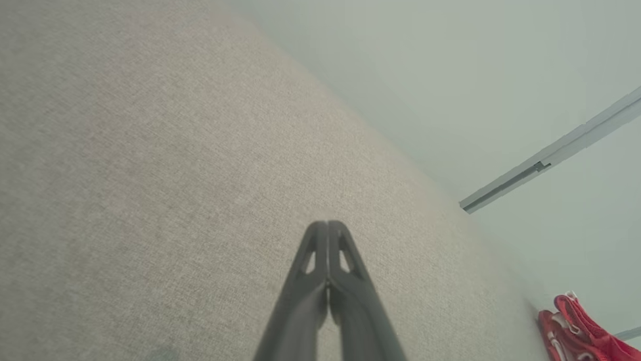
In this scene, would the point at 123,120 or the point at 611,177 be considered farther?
the point at 611,177

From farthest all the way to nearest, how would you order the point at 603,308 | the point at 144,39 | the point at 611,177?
the point at 603,308
the point at 611,177
the point at 144,39

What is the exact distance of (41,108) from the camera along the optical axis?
18.0 cm

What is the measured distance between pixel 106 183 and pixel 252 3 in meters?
0.647

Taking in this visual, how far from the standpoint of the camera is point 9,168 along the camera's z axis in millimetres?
154

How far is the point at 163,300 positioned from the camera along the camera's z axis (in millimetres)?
163

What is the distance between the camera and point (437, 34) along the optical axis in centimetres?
68.2

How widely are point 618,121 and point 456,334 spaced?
0.772m

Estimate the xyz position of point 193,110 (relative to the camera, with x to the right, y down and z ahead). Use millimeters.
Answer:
(-96, -53, 252)

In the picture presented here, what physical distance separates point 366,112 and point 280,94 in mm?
480

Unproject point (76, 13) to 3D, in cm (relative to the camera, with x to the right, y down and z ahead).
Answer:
(-17.4, -11.9, 23.8)

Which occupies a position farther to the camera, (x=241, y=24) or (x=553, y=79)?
(x=553, y=79)

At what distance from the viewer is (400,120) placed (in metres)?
0.802

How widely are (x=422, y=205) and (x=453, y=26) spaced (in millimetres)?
449

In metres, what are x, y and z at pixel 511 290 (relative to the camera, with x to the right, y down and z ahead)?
(0.285, 0.164, 0.453)

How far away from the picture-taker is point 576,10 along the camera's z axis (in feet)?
2.011

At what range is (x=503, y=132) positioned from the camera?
78.2 cm

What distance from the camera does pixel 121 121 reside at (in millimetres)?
206

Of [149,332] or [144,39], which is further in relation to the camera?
[144,39]

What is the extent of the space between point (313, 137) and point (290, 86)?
7.9cm

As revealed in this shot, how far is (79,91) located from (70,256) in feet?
0.350

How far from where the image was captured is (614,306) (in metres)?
1.054

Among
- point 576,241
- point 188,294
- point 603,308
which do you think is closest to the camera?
point 188,294
